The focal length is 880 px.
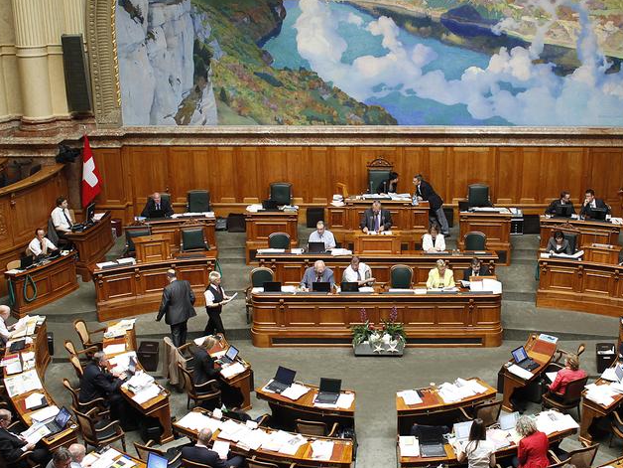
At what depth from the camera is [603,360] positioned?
13386mm

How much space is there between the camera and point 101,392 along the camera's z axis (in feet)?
40.4

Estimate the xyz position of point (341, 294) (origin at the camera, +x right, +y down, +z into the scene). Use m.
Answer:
(0.53, 1.03, 14.99)

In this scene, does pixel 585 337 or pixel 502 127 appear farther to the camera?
pixel 502 127

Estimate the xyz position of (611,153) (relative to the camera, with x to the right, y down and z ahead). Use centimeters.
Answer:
(691, -185, 1970)

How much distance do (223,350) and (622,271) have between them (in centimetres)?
745

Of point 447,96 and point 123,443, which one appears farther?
point 447,96

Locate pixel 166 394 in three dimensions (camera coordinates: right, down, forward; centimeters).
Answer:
(-198, 221, 1229)

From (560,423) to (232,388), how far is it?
4.71 m

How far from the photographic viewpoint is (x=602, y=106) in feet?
65.1

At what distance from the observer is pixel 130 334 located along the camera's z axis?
46.0 feet

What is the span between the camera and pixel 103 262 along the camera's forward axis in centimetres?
1690

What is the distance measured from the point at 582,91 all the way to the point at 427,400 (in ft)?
35.0

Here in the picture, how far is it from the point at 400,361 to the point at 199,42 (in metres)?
9.41

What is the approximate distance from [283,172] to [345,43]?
327cm

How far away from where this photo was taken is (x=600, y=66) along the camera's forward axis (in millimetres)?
19622

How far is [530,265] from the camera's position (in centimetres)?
1800

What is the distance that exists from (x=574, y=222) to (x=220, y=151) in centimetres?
808

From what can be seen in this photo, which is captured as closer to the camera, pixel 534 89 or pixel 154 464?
pixel 154 464

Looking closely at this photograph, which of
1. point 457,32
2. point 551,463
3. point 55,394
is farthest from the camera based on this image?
point 457,32

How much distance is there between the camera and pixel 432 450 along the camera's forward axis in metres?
10.7

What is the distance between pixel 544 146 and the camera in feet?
64.8

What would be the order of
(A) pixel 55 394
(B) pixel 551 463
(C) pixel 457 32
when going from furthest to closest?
(C) pixel 457 32 → (A) pixel 55 394 → (B) pixel 551 463
